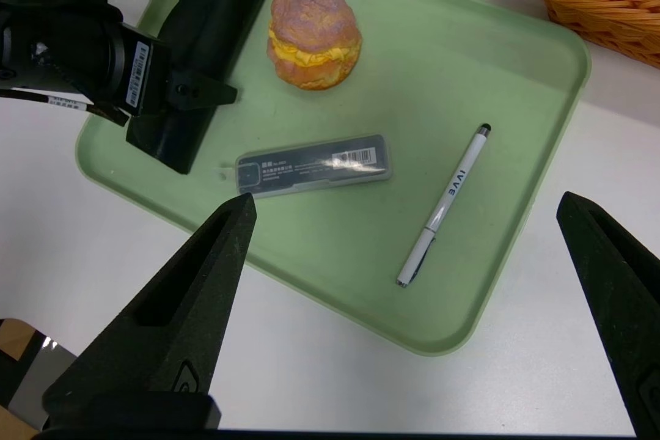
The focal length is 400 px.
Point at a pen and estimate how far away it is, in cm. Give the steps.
Pixel: (426, 239)
Edge pixels: (401, 286), (486, 123)
Apparent size = √((486 - 401)² + (286 - 123)²) = 184 px
Physical size ≈ 14.0 cm
Distance = focal length × physical size / apparent size = 400 × 14.0 / 184 = 30.4 cm
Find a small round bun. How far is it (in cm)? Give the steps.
Pixel: (315, 41)
Edge pixels: (267, 44), (361, 44)
Apparent size = 361 - 267 = 94 px
Physical size ≈ 7.3 cm
Distance = focal length × physical size / apparent size = 400 × 7.3 / 94 = 31.1 cm
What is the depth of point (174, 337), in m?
0.070
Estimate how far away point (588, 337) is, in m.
0.277
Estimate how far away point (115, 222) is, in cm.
35.4
